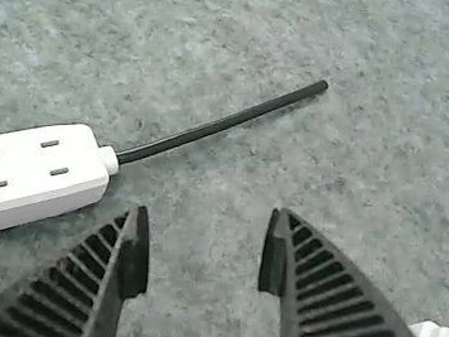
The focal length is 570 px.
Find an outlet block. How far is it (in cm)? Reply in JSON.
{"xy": [29, 176], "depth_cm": 20.3}
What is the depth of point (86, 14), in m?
0.28
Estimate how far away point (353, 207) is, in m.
0.27
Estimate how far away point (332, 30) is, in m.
0.33
